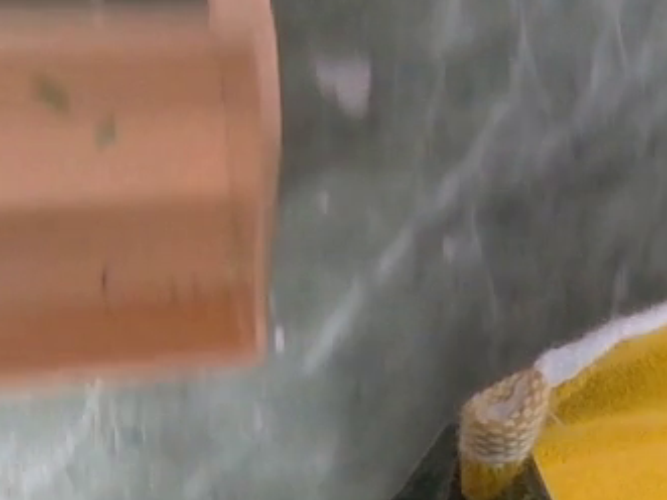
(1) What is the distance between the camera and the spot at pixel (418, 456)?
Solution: About 23.1cm.
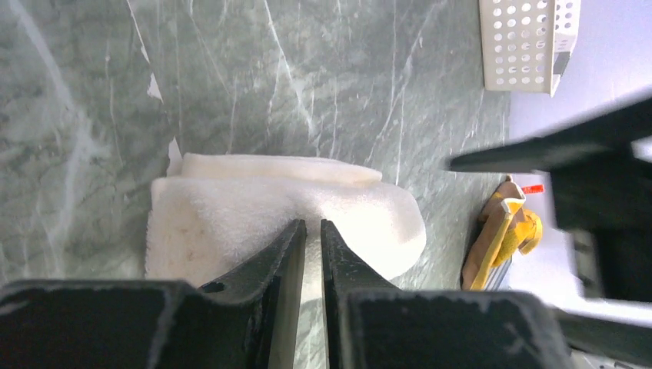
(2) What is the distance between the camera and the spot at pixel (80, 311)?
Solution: About 3.2cm.
